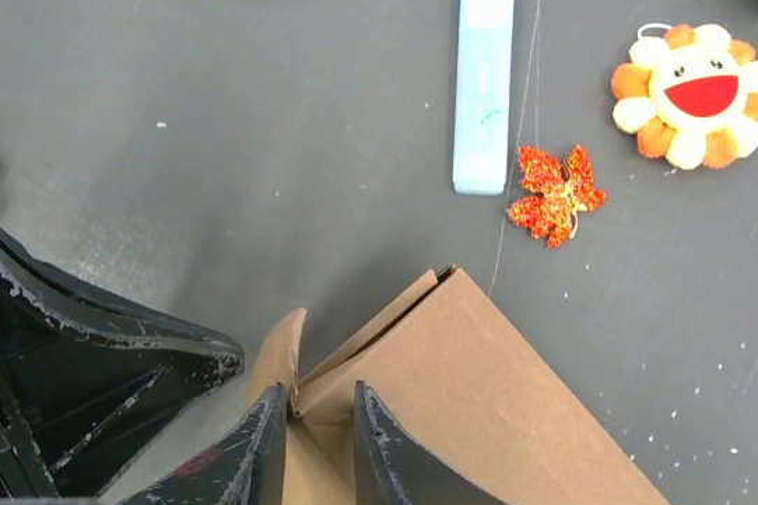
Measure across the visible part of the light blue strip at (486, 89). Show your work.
True size ≈ 2.4 cm
Edges: (455, 88), (509, 90)
Apparent size = √((509 - 455)² + (90 - 88)²) = 54 px
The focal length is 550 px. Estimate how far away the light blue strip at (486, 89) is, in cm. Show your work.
Distance from the camera = focal length × true size / apparent size = 550 × 2.4 / 54 = 24.4 cm
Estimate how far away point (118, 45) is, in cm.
25.5
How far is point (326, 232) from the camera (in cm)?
24.9
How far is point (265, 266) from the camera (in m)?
0.248
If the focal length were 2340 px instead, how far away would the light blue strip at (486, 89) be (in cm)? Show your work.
Distance from the camera = focal length × true size / apparent size = 2340 × 2.4 / 54 = 104.0 cm
